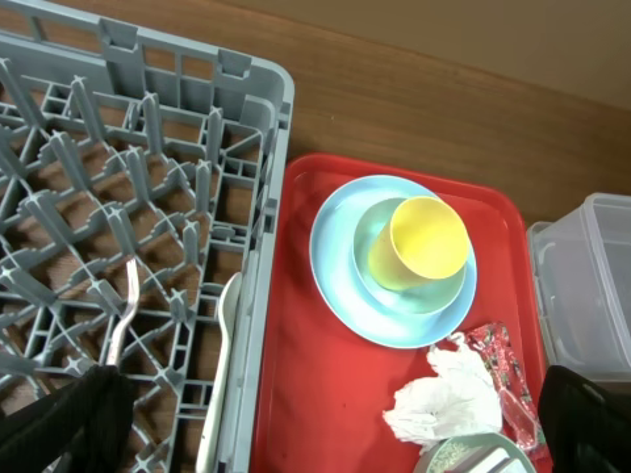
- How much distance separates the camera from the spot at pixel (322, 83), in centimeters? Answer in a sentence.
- As far as I can tell, the spot at pixel (322, 83) is 52.9 centimeters from the camera.
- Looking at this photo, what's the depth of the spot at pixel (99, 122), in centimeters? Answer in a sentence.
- Looking through the camera, the spot at pixel (99, 122) is about 39.9 centimeters away.
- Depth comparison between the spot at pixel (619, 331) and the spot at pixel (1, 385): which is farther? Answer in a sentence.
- Between the spot at pixel (619, 331) and the spot at pixel (1, 385), the object deeper in the scene is the spot at pixel (619, 331).
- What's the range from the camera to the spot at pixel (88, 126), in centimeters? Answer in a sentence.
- Relative to the camera, the spot at pixel (88, 126) sits at a depth of 39.6 centimeters.
